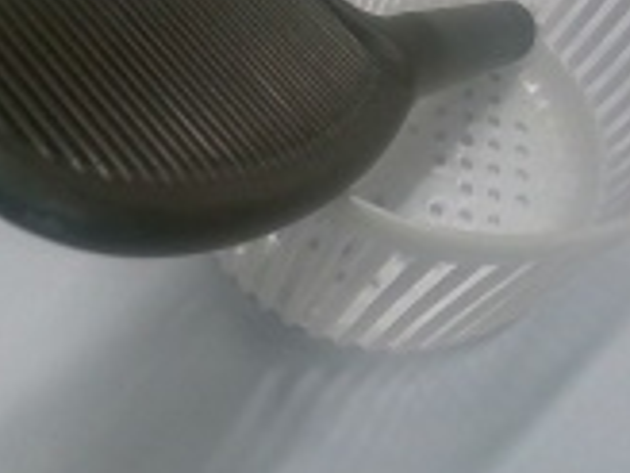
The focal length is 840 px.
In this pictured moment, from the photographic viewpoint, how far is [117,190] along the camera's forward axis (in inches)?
3.34

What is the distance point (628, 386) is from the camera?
23.1cm

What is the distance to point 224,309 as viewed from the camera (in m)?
0.217

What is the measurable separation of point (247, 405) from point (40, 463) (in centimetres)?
5.1

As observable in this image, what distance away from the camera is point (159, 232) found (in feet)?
0.286

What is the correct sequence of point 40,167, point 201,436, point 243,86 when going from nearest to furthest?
1. point 40,167
2. point 243,86
3. point 201,436

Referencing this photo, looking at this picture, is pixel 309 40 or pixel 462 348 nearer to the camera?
pixel 309 40

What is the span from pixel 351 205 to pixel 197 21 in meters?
0.036

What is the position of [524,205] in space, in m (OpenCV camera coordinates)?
(0.058, -0.009, 0.242)

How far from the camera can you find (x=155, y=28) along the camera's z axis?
112mm

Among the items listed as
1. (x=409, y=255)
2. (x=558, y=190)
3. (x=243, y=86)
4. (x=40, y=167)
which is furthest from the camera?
(x=558, y=190)

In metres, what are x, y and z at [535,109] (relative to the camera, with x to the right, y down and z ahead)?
(0.065, -0.038, 0.256)

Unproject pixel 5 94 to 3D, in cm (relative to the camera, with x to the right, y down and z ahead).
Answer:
(-3.2, -1.5, 8.3)

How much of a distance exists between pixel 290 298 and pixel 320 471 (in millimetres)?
44

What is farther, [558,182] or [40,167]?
[558,182]

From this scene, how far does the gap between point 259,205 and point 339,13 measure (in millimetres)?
72

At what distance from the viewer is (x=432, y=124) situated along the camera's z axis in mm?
246

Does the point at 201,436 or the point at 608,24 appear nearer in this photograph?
the point at 201,436

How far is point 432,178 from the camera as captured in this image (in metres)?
0.239

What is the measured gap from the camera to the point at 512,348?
0.229 metres

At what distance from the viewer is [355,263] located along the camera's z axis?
0.513 feet

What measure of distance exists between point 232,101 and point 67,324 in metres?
0.115

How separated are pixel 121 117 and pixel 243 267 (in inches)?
4.43
